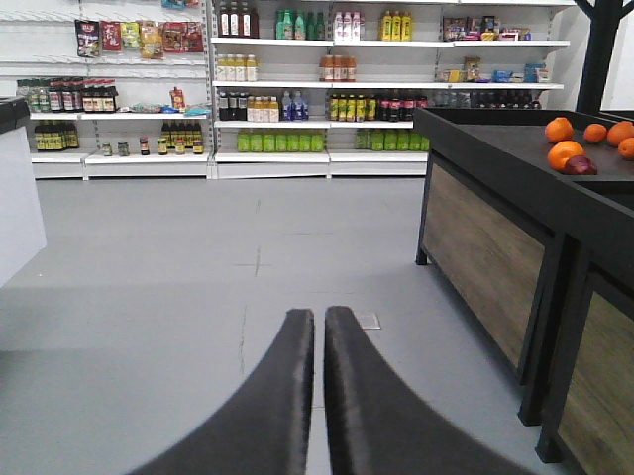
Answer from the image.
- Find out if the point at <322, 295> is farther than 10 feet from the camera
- No.
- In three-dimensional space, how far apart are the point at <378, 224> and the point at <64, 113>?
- It's about 8.3 feet.
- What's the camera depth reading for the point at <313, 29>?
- Estimated at 12.5 feet.
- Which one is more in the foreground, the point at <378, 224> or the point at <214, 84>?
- The point at <378, 224> is closer to the camera.
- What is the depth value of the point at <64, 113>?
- It's 12.2 feet away.
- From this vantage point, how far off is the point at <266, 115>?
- 12.5 feet or so.
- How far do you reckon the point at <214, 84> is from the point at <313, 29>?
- Roughly 2.9 feet in a straight line.
